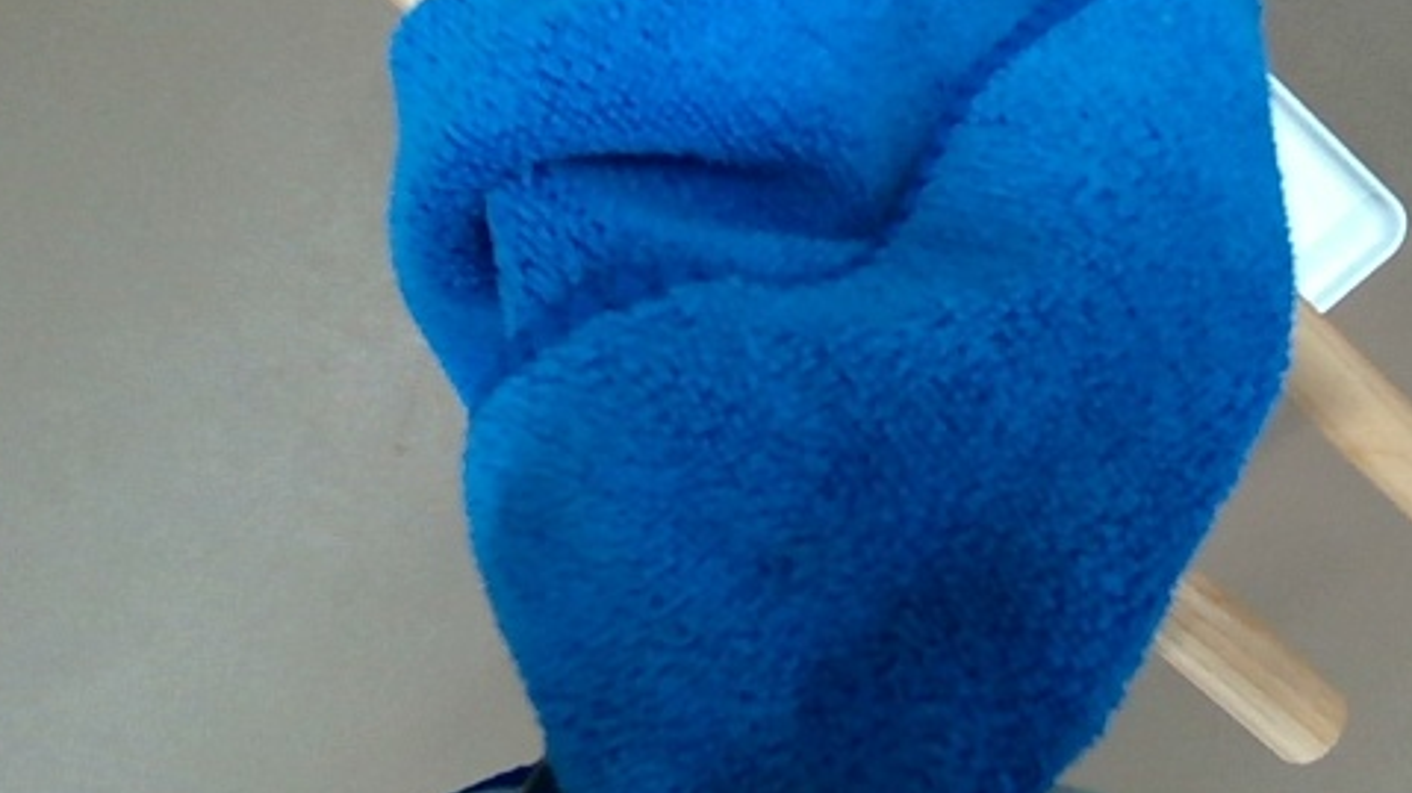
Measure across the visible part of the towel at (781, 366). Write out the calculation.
True span ≈ 8.4 cm
Opposite edges: (465, 433), (1290, 259)
Span in the image = √((1290 − 465)² + (433 − 259)²) = 843 px
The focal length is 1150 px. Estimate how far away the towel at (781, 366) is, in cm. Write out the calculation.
Depth = focal length × true span ÷ span in the image = 1150 × 8.4 ÷ 843 = 11.5 cm
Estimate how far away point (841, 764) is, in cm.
10.6
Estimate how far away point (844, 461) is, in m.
0.11
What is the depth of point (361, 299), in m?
0.33
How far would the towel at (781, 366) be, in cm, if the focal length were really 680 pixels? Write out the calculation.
Depth = focal length × true span ÷ span in the image = 680 × 8.4 ÷ 843 = 6.8 cm
